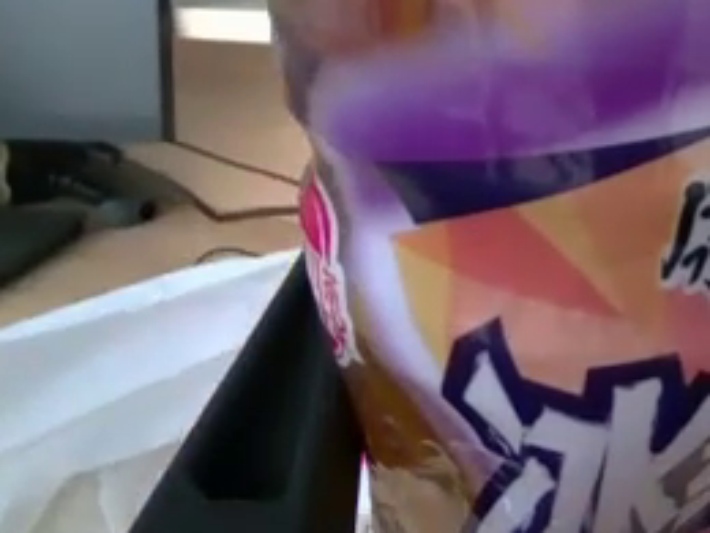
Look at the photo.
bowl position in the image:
Can't see any bowl.
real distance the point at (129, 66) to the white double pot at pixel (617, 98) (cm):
Not in frame.
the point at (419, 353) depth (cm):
8
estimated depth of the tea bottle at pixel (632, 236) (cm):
6
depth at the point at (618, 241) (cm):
6
